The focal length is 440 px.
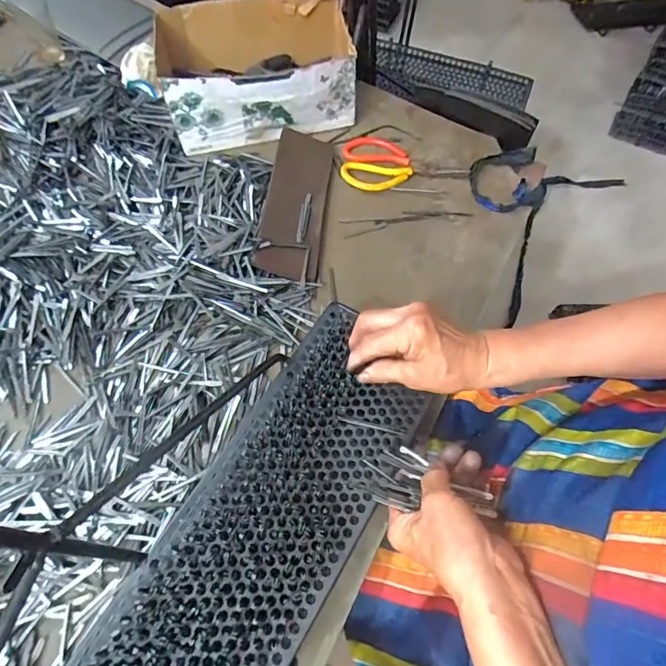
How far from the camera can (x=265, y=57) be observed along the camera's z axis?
0.777 metres

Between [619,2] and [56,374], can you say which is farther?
[619,2]

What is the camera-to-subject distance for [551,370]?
373 mm

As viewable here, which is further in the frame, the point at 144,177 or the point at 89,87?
the point at 89,87

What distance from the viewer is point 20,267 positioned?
0.562 metres

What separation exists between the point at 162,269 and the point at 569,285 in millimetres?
1073

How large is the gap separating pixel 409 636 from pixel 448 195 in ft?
1.843

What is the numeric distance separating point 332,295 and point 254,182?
223mm

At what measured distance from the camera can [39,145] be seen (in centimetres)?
68.3

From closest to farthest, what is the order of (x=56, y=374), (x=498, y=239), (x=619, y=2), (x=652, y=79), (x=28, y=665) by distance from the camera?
(x=28, y=665) → (x=56, y=374) → (x=498, y=239) → (x=652, y=79) → (x=619, y=2)

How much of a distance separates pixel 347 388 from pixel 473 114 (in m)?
0.527

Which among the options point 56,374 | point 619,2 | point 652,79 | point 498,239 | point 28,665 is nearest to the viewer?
point 28,665

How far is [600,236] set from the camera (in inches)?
52.13

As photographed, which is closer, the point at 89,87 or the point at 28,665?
the point at 28,665

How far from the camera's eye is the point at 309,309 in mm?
562

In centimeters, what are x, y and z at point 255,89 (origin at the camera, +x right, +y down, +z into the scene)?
(-11.0, -34.3, 63.5)

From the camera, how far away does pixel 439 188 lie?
26.07 inches

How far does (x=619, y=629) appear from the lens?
232 mm

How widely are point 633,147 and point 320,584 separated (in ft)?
5.370

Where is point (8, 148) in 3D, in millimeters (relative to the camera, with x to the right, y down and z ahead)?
(-502, -284, 684)

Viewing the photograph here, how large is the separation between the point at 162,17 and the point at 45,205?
34.4 centimetres

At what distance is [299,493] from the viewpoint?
39.1 cm

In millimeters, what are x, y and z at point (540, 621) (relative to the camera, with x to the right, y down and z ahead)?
(131, 182, 275)
